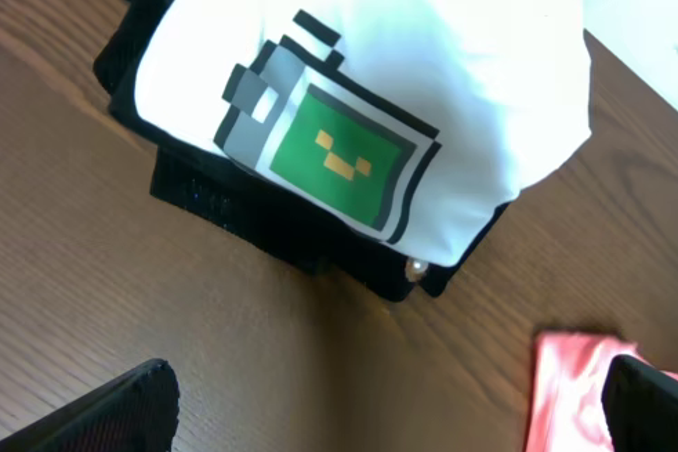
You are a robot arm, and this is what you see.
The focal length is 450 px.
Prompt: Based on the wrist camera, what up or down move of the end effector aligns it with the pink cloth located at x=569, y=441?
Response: Down 0.222 m

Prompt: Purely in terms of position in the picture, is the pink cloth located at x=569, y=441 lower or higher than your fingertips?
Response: Lower

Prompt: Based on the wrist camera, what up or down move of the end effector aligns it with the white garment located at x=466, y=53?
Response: Up 0.046 m

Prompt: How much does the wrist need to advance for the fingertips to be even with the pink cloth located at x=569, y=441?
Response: 0.157 m

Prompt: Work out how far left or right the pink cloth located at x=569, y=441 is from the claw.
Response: Right 0.141 m

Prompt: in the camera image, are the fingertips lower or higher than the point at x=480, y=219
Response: Lower

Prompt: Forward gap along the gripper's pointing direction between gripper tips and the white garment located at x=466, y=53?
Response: 0.208 m

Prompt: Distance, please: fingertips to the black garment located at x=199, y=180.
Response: 0.194 m

